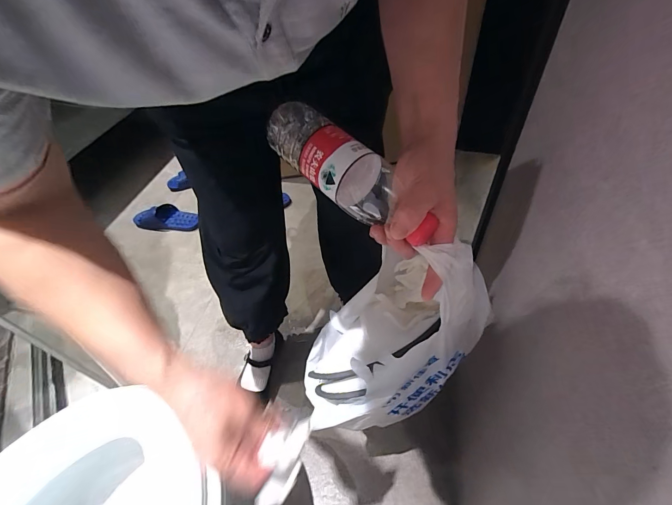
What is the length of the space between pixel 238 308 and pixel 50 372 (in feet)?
1.85

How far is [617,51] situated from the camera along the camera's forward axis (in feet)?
0.86

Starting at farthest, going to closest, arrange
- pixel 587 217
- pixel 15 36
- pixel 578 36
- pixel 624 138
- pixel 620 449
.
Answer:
pixel 578 36 → pixel 587 217 → pixel 624 138 → pixel 620 449 → pixel 15 36

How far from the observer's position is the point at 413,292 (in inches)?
18.16

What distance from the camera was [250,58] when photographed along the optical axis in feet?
0.79

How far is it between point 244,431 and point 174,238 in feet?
3.64

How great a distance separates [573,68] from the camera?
1.127 ft

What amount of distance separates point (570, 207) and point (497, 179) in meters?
0.30

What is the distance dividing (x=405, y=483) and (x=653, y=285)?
68.1cm

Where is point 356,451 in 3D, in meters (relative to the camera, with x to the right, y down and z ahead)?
(0.049, 0.440, 0.753)

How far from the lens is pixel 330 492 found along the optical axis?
2.343 ft

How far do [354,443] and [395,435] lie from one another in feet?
0.31

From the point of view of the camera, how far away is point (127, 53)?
0.681 feet

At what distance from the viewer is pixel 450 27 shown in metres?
0.29

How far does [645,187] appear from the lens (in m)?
0.22

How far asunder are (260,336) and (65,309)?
56.3 cm

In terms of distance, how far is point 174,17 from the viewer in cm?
19.1

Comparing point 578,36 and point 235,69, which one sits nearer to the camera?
point 235,69

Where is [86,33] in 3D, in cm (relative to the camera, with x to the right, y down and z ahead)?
(-13.8, -12.2, 18.7)

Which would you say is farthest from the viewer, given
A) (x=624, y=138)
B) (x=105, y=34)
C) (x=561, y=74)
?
(x=561, y=74)

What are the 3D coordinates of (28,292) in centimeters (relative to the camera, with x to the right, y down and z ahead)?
(-23.7, 3.0, 27.2)

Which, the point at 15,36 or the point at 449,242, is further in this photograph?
the point at 449,242

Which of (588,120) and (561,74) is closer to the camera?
(588,120)
